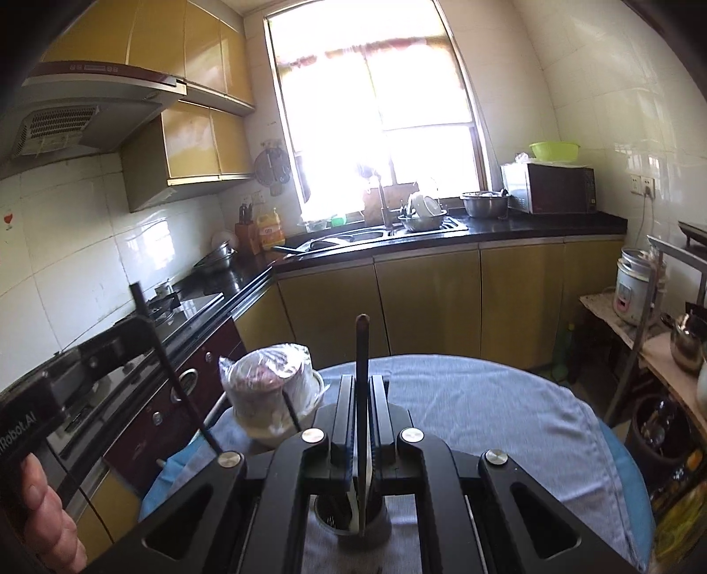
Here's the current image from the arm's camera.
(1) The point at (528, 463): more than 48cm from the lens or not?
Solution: no
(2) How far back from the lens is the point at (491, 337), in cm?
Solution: 112.7cm
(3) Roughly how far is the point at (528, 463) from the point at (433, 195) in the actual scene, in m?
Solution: 1.485m
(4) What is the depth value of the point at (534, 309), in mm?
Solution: 1032mm
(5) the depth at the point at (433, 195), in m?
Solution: 1.460m
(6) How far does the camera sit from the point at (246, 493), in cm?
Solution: 6.1cm
